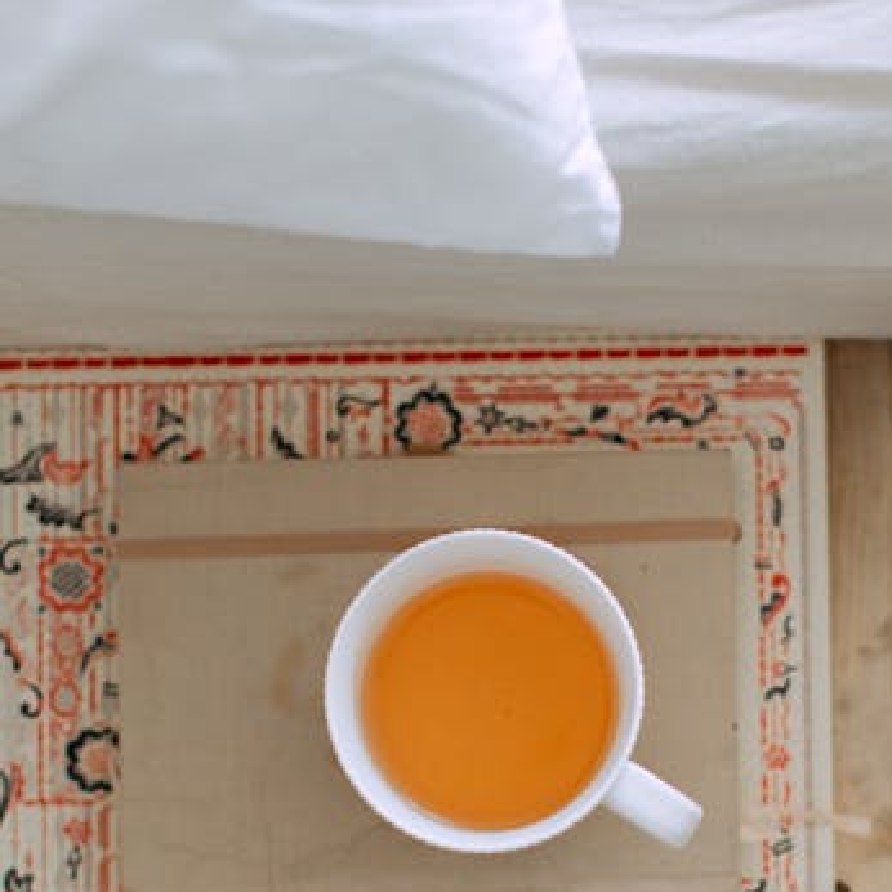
### What's the distance to pixel (282, 455) from the camera position? Round it.
84 cm

### what depth is the white mug at pixel (601, 617) at
Round it.
77 cm

### Depth reading at the orange tea in mug at pixel (488, 699)? Round it.
78 cm

